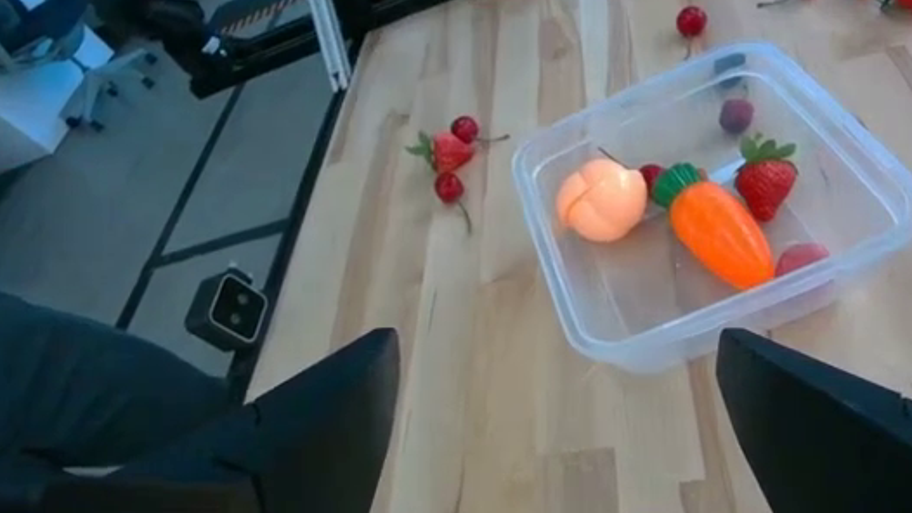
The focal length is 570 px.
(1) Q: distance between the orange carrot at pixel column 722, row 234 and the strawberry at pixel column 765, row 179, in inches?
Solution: Best guess: 1.9 in.
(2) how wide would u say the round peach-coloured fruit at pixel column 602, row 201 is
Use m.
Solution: The round peach-coloured fruit at pixel column 602, row 201: about 0.053 m.
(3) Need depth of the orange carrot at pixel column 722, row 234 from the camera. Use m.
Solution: It's about 0.301 m away.
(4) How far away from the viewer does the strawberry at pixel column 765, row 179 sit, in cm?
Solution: That's 31.7 cm.
